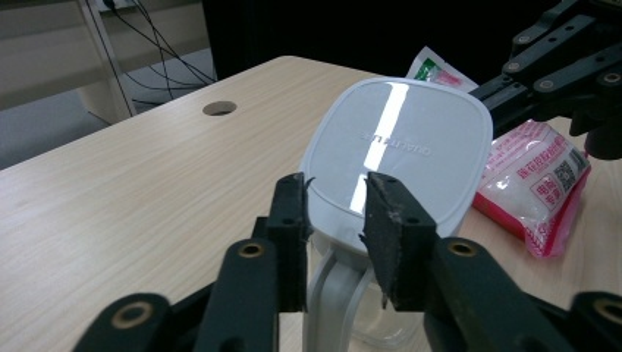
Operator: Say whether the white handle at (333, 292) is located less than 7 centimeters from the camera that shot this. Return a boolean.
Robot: False
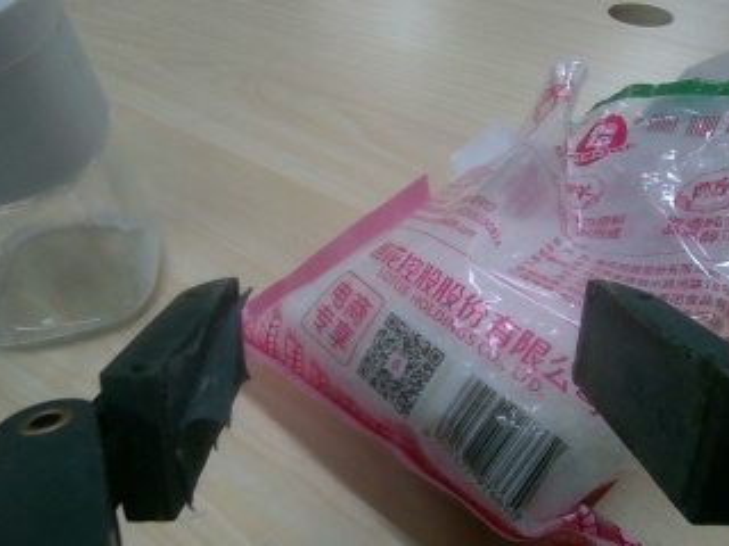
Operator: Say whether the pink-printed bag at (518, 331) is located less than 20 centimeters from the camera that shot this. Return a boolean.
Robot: True
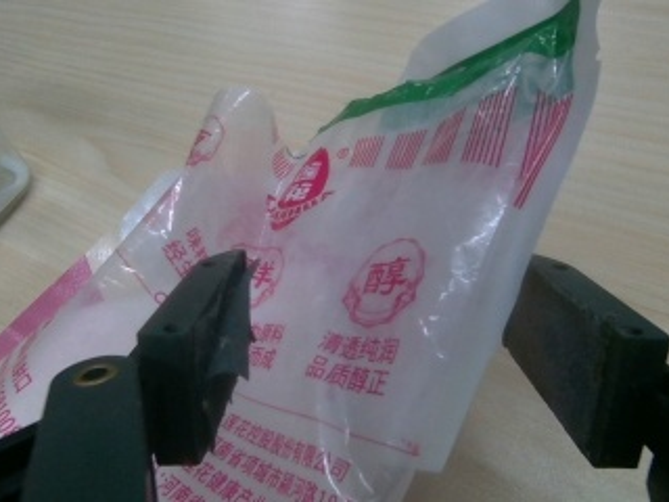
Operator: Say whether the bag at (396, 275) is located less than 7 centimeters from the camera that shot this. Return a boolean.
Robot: False
